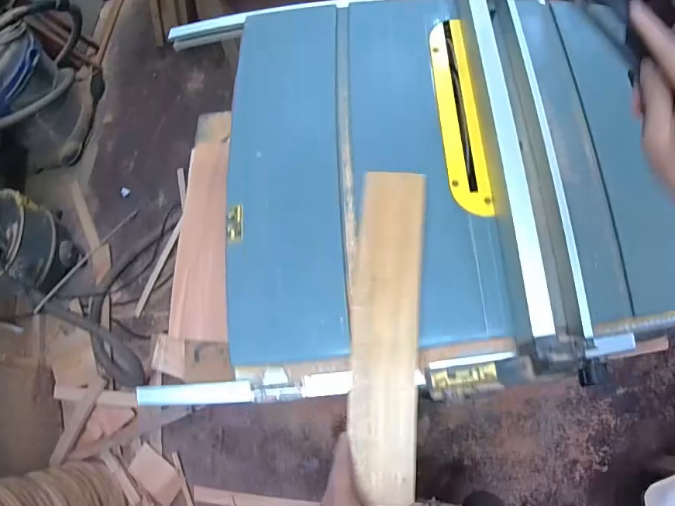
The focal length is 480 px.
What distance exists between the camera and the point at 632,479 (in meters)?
1.19

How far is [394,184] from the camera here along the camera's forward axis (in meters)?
0.59

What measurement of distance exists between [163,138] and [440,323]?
1419 millimetres

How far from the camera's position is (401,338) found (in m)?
0.53

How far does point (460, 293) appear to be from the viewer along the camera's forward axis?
563 millimetres

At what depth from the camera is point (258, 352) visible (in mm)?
583

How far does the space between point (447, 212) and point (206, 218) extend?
0.49 meters

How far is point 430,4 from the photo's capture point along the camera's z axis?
70.4 centimetres

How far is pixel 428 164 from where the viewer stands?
2.021 ft

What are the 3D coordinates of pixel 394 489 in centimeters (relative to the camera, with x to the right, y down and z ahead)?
(5.1, 25.8, 47.8)

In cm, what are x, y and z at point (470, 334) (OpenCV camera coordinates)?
(15.7, 9.8, 55.1)

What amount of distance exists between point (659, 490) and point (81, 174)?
2166mm

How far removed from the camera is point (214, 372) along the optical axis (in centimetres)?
86.1

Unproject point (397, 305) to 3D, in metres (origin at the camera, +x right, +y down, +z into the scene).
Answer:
(0.067, 0.059, 0.542)

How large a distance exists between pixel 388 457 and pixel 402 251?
0.781 ft

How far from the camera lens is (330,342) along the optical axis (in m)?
0.57
